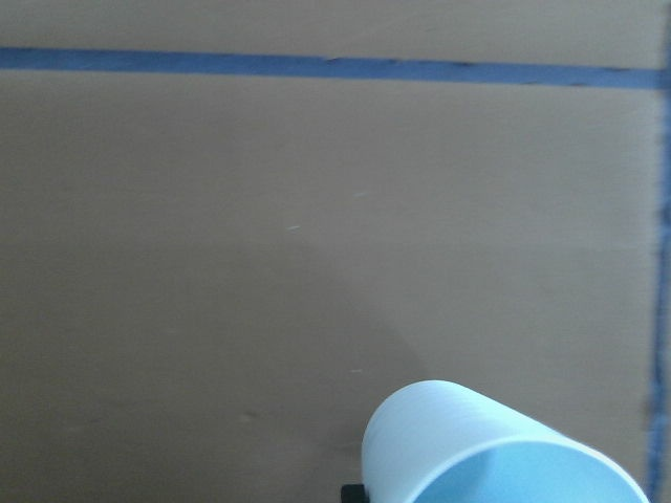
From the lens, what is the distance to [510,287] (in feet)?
0.727

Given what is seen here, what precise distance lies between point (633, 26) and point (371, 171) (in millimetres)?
139

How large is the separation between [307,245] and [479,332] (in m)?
0.087

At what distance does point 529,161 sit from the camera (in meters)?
0.222

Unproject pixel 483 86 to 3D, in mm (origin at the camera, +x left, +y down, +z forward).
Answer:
(-67, -76, 221)

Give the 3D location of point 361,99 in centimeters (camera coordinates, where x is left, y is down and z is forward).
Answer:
(-1.1, -7.0, 21.9)

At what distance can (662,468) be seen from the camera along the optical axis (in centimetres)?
22.7

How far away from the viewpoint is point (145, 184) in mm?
216

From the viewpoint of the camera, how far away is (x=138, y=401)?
0.705 ft

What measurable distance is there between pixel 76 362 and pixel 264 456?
9.3cm

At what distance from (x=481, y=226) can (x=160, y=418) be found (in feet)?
0.547

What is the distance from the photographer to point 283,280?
21.8 centimetres

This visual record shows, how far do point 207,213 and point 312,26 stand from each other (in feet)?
0.314

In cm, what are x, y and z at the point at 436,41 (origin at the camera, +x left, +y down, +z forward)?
(-4.5, -9.6, 22.0)

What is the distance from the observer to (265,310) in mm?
217

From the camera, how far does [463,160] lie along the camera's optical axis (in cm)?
22.0

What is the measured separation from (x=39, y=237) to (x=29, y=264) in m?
0.013

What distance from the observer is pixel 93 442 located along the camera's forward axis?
21.4cm
